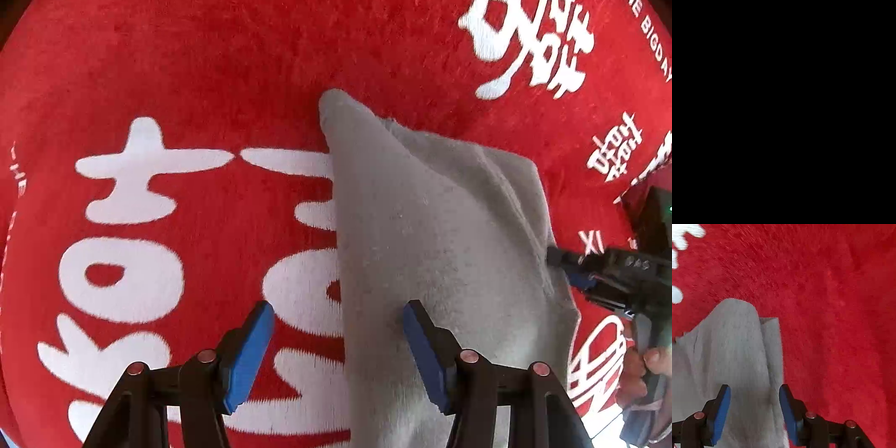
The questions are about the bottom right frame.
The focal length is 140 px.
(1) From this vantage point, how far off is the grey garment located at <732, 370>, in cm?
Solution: 12.5 cm
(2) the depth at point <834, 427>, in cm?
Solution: 7.3 cm
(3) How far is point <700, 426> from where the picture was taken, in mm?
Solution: 57 mm
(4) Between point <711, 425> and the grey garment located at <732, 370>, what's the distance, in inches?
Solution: 2.7 in
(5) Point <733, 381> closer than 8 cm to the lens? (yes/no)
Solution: no
